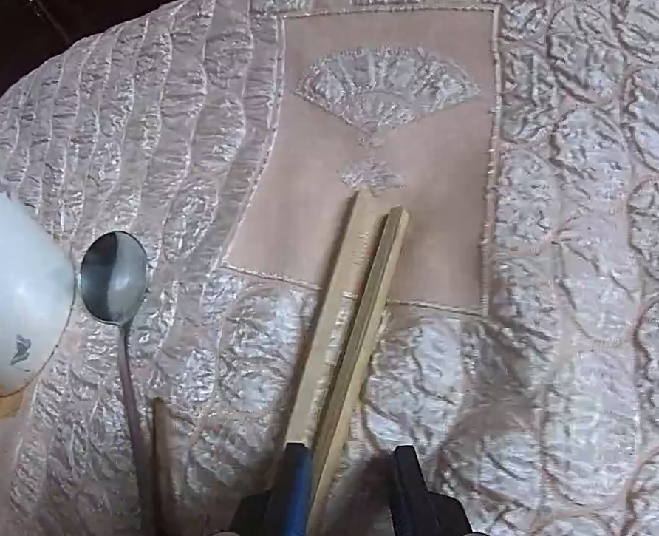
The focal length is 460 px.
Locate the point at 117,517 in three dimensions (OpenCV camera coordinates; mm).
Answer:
(-81, 89, 136)

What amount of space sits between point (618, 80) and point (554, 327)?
4.18 inches

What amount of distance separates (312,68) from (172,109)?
0.275 ft

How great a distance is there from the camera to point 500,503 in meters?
0.103

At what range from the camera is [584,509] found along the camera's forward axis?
3.71 inches

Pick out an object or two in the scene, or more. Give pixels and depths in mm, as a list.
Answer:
- darker stick (161, 467): 142 mm
- metal spoon (112, 275): 182 mm

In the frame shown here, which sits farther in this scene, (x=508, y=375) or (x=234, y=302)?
(x=234, y=302)

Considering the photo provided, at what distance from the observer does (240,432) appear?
0.456 ft

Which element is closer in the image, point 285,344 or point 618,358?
point 618,358

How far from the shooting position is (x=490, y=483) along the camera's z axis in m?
0.107

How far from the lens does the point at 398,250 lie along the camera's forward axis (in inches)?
6.10

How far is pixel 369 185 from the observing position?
17.3 cm

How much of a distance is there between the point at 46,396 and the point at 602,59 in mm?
282

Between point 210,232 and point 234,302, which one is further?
point 210,232

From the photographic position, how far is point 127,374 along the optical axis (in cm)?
16.8

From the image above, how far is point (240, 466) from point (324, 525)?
0.034 metres

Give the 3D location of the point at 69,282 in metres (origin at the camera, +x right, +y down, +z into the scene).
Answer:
(-0.139, 0.003, 0.214)

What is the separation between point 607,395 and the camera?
10.8cm
